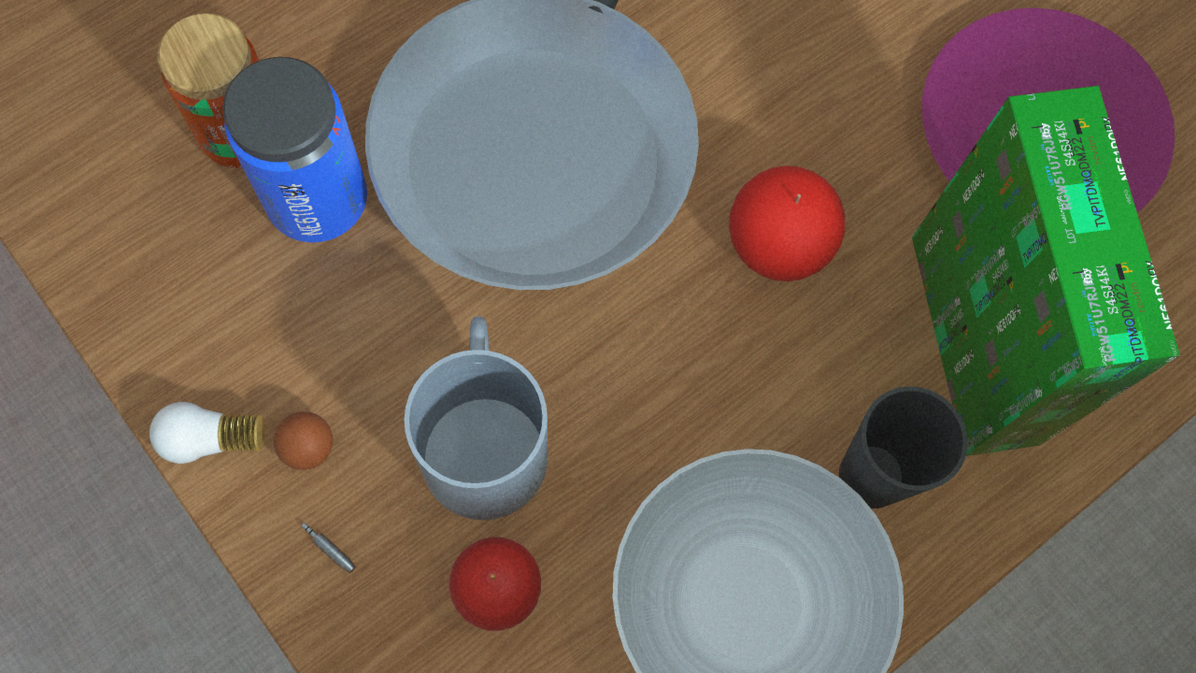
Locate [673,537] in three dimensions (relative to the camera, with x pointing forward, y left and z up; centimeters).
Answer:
(87.1, -5.1, -13.6)

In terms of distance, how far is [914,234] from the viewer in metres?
0.958

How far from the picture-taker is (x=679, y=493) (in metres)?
0.856

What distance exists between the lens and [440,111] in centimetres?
98.0

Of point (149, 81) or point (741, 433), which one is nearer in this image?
point (741, 433)

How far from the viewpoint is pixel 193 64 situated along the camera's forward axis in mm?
858

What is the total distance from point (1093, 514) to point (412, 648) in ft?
3.615

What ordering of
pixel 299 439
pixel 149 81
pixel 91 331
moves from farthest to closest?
pixel 149 81 → pixel 91 331 → pixel 299 439

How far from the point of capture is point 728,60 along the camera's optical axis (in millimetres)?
1007

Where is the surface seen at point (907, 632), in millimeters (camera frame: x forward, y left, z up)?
(875, -209, -200)

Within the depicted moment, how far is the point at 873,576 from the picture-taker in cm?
84.6

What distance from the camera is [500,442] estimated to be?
902 millimetres

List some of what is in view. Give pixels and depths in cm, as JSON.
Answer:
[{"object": "bowl", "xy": [757, 572], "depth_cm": 88.0}, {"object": "pan", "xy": [532, 141], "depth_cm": 97.5}]

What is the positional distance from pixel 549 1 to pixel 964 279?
0.369 metres

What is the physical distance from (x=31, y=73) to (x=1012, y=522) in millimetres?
795

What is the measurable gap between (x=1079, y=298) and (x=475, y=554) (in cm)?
39.9

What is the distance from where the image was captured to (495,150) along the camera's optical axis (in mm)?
972

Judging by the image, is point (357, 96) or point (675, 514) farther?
point (357, 96)
